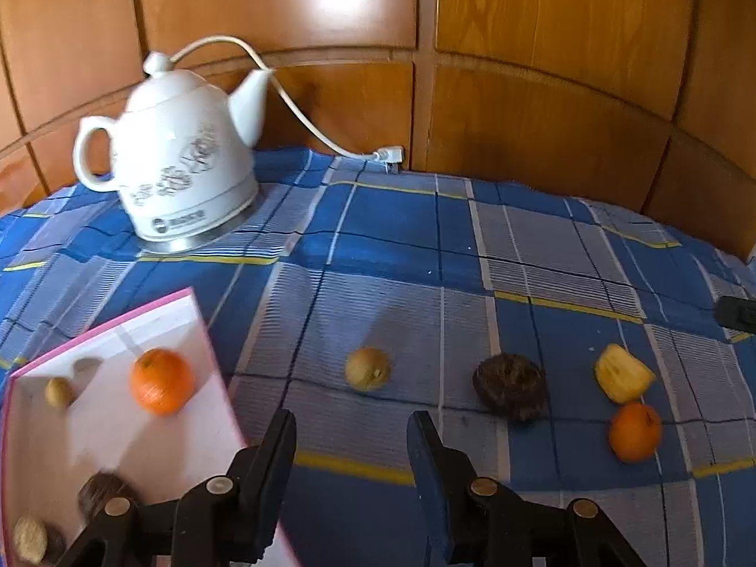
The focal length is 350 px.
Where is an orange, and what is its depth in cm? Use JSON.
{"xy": [635, 433], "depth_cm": 15.4}
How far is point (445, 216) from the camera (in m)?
0.342
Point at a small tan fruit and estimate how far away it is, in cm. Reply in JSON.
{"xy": [58, 392], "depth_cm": 18.7}
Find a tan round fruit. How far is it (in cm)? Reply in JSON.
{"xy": [367, 367], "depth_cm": 19.6}
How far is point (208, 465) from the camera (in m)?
0.176
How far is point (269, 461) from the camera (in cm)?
8.3
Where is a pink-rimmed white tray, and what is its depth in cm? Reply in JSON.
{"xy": [207, 407], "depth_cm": 20.1}
